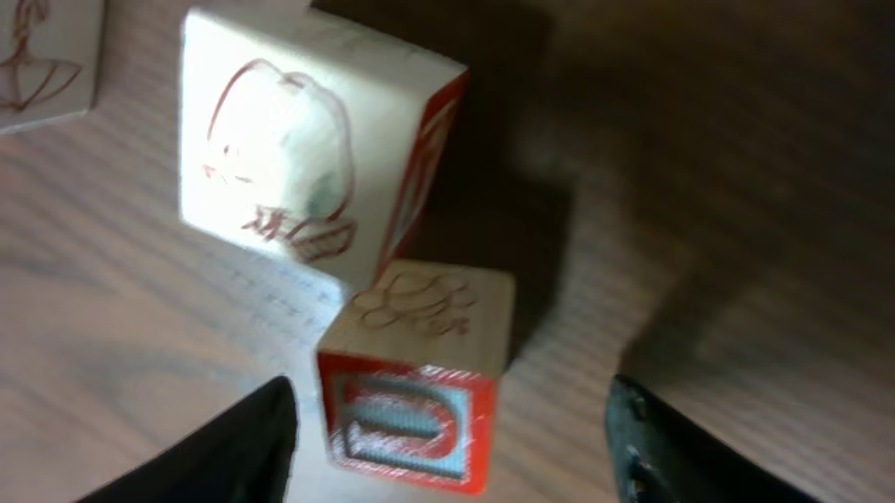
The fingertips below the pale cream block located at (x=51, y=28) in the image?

yes

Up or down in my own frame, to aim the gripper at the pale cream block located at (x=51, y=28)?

up

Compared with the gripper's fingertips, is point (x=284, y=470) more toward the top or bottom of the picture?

bottom

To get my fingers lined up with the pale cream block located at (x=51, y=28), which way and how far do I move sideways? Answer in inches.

2.6 inches to the left

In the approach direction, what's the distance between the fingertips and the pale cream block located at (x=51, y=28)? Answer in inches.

about 0.5 inches

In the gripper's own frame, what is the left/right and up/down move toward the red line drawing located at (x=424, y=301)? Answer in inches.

0.1 inches to the left; 1.2 inches up

